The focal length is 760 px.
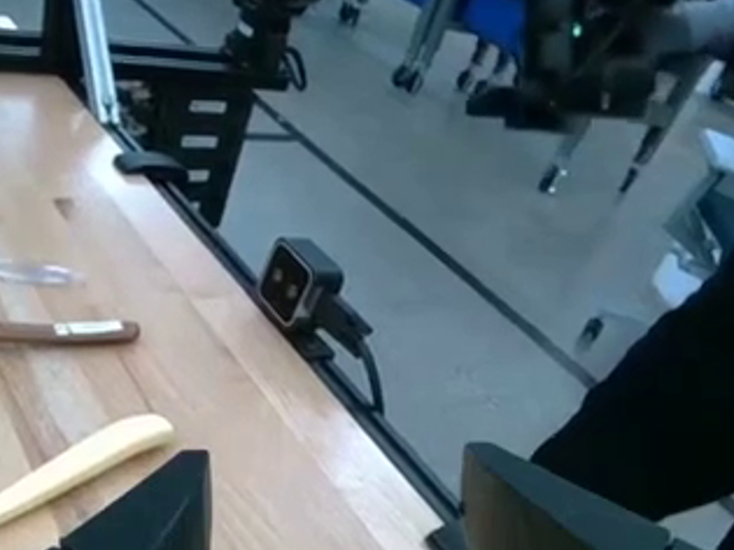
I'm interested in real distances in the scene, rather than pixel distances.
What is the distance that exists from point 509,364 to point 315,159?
4.011 feet

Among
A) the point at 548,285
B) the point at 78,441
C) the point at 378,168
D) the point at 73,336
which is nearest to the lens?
the point at 78,441

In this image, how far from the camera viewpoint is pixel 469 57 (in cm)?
447.4

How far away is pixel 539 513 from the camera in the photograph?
0.270 ft

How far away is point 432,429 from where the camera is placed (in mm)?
1804

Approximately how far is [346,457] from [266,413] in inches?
1.96

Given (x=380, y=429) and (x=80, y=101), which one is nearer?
(x=380, y=429)

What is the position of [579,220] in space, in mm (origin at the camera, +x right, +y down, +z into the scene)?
(867, -220, 3334)

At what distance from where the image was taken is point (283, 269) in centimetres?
47.8

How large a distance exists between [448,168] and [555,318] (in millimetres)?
1074

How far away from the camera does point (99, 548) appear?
6.9 cm

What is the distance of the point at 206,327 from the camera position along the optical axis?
459 millimetres

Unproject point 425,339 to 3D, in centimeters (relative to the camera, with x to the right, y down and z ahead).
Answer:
(15.4, 18.1, 213.7)

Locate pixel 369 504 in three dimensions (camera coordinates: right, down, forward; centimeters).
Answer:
(0.1, 11.6, 37.7)

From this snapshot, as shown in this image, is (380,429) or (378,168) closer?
(380,429)

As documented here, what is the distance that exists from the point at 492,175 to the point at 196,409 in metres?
3.200

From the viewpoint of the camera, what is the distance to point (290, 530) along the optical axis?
345mm

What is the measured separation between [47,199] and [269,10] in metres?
0.433

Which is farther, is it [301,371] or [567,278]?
[567,278]

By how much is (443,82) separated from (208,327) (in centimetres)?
426.8

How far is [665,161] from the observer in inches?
168.75

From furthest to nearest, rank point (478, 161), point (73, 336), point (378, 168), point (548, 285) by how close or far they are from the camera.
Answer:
point (478, 161) > point (378, 168) > point (548, 285) > point (73, 336)

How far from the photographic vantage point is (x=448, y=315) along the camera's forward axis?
229.4cm
